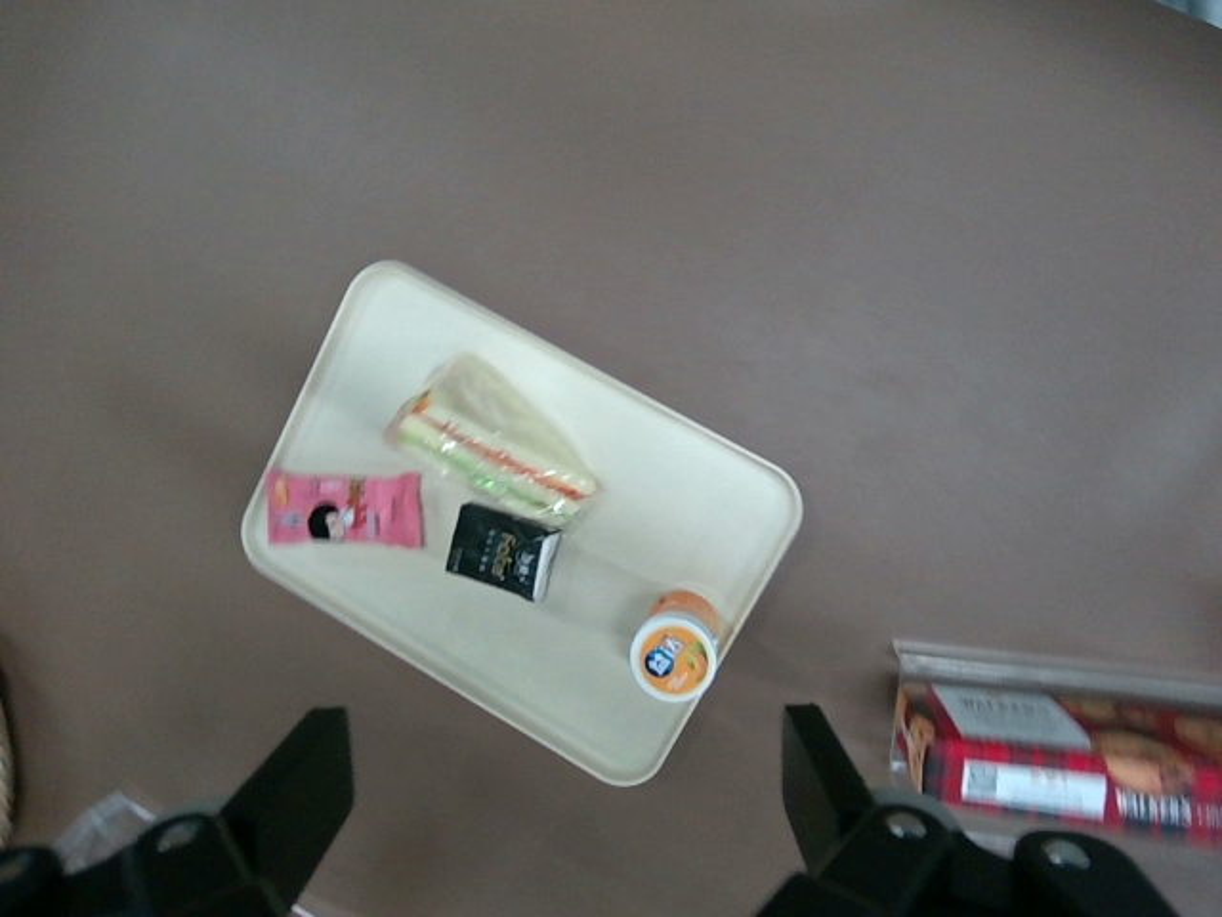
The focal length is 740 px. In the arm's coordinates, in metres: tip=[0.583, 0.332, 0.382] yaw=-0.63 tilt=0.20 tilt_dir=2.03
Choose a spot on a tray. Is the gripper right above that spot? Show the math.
Tray: pixel (690, 514)
Where the gripper would land: (705, 514)
Offset right in the image: about -0.011 m
Offset up in the image: about 0.000 m
Image right, in the arm's axes = (cos(yaw), sin(yaw)) = (cos(-0.63), sin(-0.63)) = (0.808, -0.589)
Image up, in the arm's axes = (-sin(yaw), cos(yaw)) = (0.589, 0.808)
Move = offset right * image right + offset up * image up = -0.011 * (0.808, -0.589) + 0.000 * (0.589, 0.808) = (-0.009, 0.006) m
Target = tip + move = (0.583, 0.332) + (-0.009, 0.006) = (0.574, 0.338) m
Distance to move = sqrt((-0.009)^2 + 0.006^2) = 0.011 m
Lined up (within 0.02 m)? 0.011 < 0.02, so yes
